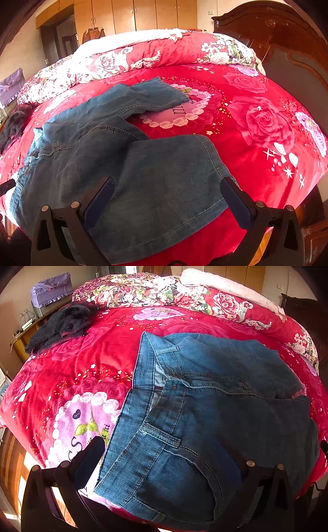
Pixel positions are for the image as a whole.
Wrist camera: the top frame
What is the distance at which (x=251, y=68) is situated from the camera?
63.6 centimetres

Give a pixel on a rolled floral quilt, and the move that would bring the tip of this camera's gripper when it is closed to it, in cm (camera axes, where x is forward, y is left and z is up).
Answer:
(143, 55), offset (37.5, 11.4, 45.2)

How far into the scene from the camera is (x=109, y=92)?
0.366 metres

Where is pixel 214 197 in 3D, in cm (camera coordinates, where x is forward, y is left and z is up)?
(15.1, -6.4, -7.8)

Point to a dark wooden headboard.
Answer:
(287, 41)

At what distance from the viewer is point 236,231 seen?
12.5 cm

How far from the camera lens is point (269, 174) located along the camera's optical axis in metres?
0.173

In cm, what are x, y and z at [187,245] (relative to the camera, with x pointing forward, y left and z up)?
(12.2, -2.7, -13.7)

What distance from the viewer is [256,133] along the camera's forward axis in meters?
0.246

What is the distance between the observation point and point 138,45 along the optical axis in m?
0.484

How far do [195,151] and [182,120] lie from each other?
10.9 centimetres

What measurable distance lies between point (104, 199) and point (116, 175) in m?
0.089

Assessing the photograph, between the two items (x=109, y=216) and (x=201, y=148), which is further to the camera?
(x=201, y=148)

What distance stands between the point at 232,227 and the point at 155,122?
25.4 cm

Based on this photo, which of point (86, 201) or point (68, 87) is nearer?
point (86, 201)

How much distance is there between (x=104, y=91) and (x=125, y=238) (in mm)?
487

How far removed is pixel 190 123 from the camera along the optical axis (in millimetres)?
274

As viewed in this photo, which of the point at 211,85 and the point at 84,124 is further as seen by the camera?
the point at 211,85

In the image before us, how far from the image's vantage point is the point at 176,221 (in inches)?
5.35
